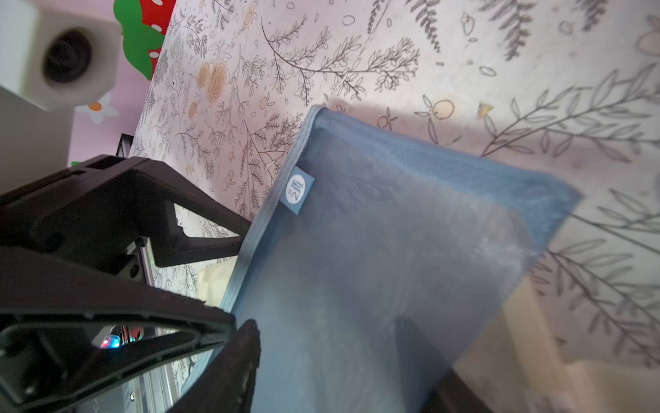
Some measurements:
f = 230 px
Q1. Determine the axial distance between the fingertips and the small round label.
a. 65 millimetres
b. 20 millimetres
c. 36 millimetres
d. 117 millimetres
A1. a

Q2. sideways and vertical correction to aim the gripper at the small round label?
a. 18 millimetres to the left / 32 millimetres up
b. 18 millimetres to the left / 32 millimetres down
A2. a

